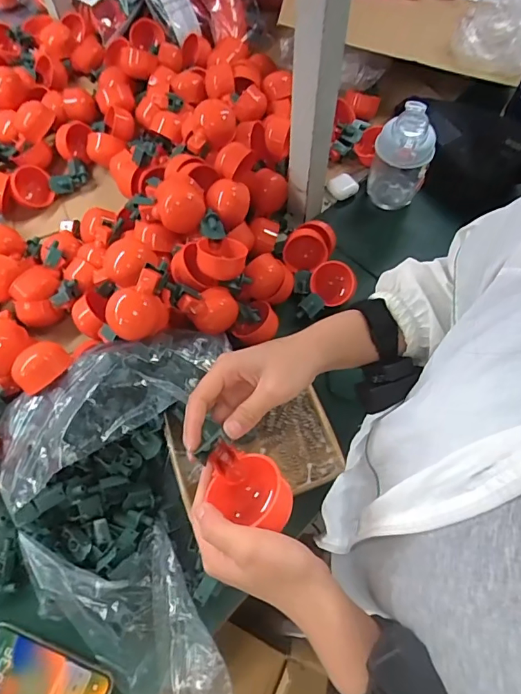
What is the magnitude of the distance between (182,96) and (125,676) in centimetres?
81.8

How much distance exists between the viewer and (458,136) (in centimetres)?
75.0

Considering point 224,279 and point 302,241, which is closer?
point 224,279

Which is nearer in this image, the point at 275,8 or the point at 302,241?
the point at 302,241

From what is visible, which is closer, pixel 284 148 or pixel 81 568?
pixel 81 568

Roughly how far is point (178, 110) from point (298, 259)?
331mm

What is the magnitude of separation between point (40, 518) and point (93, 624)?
124mm

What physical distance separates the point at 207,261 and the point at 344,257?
25.1cm

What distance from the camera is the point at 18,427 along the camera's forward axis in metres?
0.528

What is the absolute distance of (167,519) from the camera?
1.779 ft

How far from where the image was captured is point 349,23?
0.934 metres

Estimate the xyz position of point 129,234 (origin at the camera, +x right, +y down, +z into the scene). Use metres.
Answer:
(-0.184, -0.159, 0.671)

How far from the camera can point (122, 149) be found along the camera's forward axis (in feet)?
2.538

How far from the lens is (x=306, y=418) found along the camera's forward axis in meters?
0.600

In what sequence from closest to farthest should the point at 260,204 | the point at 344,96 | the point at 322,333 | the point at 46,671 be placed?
the point at 322,333 < the point at 46,671 < the point at 260,204 < the point at 344,96

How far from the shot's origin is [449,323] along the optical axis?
41.8 cm

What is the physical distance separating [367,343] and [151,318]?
0.852ft

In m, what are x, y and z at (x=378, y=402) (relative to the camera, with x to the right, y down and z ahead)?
(0.108, 0.051, 0.429)

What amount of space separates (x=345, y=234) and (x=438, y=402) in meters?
0.477

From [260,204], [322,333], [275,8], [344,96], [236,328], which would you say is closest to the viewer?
[322,333]

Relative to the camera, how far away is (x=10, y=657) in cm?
50.8

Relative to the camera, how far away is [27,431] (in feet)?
1.709

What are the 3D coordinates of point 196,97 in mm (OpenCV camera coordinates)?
(-107, -420, 794)
